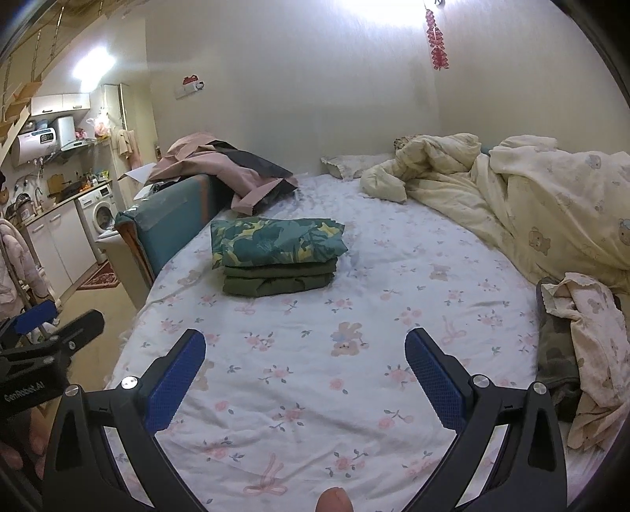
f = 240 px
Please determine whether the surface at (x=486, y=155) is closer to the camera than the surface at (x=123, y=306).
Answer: yes
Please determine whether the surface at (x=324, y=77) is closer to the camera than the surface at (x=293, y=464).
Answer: no
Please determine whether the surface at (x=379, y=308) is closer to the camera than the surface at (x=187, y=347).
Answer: no
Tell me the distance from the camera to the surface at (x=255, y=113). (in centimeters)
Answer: 137.1cm
